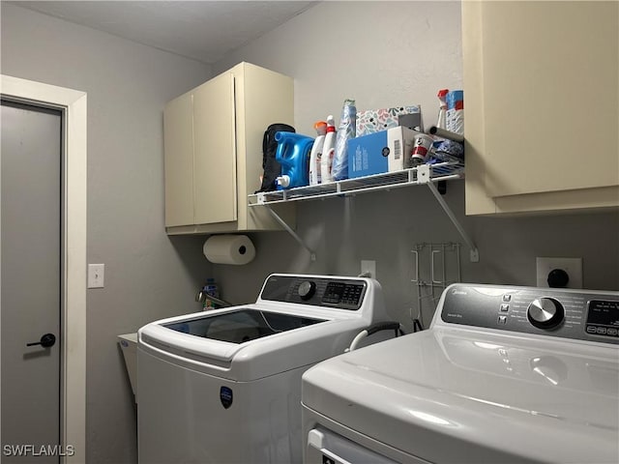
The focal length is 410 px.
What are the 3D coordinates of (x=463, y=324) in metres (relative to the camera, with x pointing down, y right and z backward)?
(0.26, 0.43, -1.14)

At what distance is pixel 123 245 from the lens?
92.0 inches

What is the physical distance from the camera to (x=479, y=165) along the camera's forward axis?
1.08 m

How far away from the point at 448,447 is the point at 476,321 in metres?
0.56

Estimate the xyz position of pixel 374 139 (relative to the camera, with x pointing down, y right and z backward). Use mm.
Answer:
(-314, 222, -1383)

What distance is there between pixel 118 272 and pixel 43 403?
750 millimetres

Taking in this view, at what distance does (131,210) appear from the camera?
7.79 ft

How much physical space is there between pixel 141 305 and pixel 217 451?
4.99 feet

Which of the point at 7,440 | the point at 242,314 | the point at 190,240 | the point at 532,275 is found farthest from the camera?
the point at 190,240

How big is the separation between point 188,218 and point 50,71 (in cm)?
103

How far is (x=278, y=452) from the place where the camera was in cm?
106

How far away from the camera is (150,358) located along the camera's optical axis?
52.0 inches

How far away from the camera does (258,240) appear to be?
2.33 m

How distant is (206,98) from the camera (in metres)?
2.15

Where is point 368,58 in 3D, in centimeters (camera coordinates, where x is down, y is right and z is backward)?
(-77, 26, -179)

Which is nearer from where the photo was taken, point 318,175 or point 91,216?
point 318,175

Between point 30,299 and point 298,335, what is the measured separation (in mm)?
1678

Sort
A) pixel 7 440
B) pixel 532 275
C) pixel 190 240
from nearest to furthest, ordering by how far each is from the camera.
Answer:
1. pixel 532 275
2. pixel 7 440
3. pixel 190 240

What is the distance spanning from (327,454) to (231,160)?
1.48m

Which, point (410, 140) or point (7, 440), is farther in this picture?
point (7, 440)

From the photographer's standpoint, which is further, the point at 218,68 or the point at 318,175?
the point at 218,68

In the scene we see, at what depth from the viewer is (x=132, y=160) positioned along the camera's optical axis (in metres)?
2.39

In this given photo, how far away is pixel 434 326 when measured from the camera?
1202 millimetres
